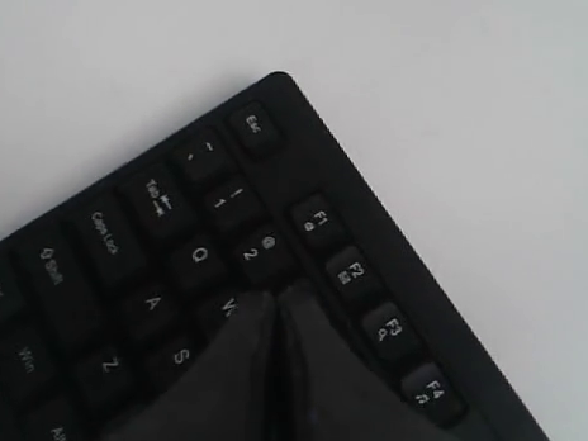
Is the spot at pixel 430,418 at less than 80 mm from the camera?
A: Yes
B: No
B: No
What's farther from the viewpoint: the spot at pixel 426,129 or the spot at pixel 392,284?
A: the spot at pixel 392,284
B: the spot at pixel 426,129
B: the spot at pixel 426,129
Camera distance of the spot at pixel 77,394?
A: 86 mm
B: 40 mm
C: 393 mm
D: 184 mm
D: 184 mm
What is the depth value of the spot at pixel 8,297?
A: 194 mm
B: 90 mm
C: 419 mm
A: 194 mm
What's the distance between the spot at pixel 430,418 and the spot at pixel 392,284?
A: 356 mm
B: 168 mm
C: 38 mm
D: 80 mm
C: 38 mm
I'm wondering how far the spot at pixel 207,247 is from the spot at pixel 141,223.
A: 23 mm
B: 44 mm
A: 23 mm
